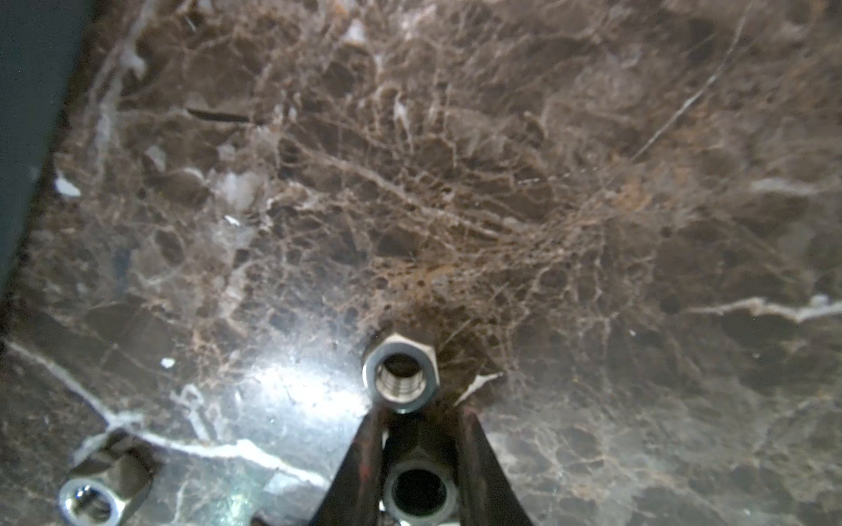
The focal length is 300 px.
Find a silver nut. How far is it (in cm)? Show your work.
Location: (401, 380)
Opposite edges: (393, 330), (406, 412)
Span in the image = sqrt((406 - 393)^2 + (412 - 330)^2) = 83 px
Real span ≈ 2.4 cm
Depth = focal length * real span / span in the image = 300 * 2.4 / 83 = 8.7 cm
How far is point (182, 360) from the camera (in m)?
0.10
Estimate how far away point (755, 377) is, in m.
0.09
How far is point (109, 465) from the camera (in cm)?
10.0
